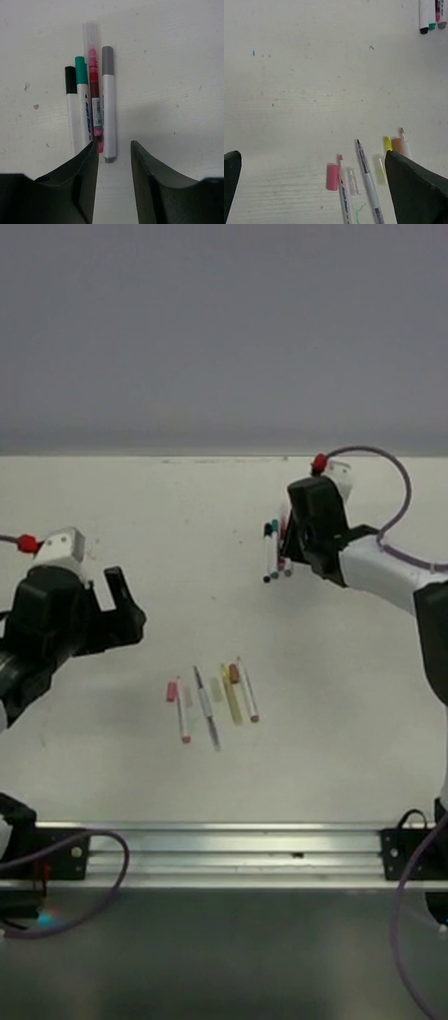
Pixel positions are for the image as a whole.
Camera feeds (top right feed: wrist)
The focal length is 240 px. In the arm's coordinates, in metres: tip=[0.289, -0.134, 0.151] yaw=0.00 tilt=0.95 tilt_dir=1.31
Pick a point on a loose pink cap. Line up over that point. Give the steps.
Loose pink cap: pixel (331, 176)
Spot straight below the gripper: (278, 144)
Offset right in the image ≈ 0.066 m
Offset up in the image ≈ -0.041 m
Image right, in the arm's axes = (cos(yaw), sin(yaw)) = (cos(0.00), sin(0.00)) = (1.000, 0.000)
Image up, in the arm's axes = (-sin(yaw), cos(yaw)) = (0.000, 1.000)
Move = offset right × image right + offset up × image up = 0.066 × (1.000, 0.000) + (-0.041) × (0.000, 1.000) = (0.066, -0.041) m
Target = tip + move = (0.289, -0.134) + (0.066, -0.041) = (0.355, -0.175) m
Distance to move = √(0.066² + (-0.041)²) = 0.078 m
Lined up already (within 0.02 m)? 0.078 ≥ 0.02, so no
